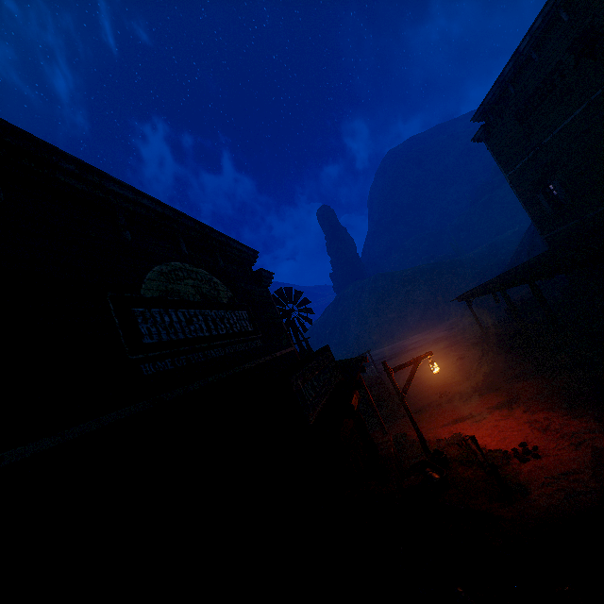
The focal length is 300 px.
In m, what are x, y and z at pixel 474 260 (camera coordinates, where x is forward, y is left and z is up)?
(54.62, -31.15, 7.43)

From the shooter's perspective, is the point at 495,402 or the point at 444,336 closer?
the point at 495,402

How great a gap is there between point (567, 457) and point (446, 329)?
99.4 ft

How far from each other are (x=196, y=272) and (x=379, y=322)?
5049 centimetres

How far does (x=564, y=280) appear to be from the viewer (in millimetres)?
23094

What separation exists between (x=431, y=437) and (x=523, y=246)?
34.3 metres

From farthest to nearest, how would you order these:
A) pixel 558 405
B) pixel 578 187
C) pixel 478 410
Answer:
pixel 578 187, pixel 478 410, pixel 558 405

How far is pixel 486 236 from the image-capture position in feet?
227

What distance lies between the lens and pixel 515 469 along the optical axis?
7.50m

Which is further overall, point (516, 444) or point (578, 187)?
point (578, 187)

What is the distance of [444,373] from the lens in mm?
18484

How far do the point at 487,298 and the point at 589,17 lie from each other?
26.8 metres

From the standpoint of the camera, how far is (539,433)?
27.9ft

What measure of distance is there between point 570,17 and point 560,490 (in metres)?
16.0

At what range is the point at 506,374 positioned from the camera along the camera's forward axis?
45.5ft

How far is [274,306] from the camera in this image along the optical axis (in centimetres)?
1159

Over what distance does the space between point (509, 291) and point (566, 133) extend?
2208 cm

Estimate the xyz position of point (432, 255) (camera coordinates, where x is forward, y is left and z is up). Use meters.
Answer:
(77.62, -33.60, 12.01)

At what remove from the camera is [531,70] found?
13414 mm

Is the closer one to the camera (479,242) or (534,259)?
(534,259)

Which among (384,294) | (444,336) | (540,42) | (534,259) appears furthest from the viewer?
(384,294)

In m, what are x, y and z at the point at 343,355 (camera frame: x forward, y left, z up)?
(60.94, -8.47, -10.76)

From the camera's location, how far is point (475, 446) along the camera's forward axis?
7.56 metres
